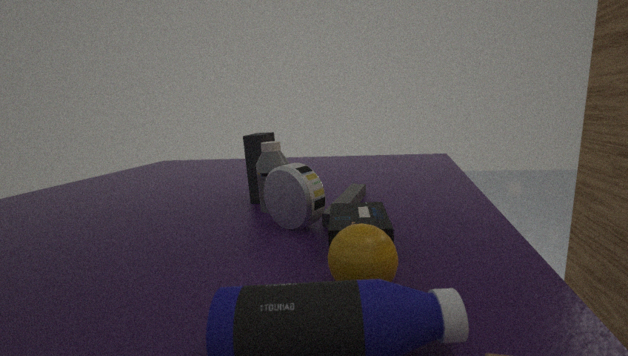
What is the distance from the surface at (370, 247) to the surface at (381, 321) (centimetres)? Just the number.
6.6
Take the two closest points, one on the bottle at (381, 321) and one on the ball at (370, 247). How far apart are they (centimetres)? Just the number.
1.5
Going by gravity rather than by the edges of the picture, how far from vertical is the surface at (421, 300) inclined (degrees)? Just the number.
63
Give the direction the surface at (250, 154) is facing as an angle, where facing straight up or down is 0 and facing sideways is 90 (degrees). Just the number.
90
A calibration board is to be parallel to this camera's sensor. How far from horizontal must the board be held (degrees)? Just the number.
78
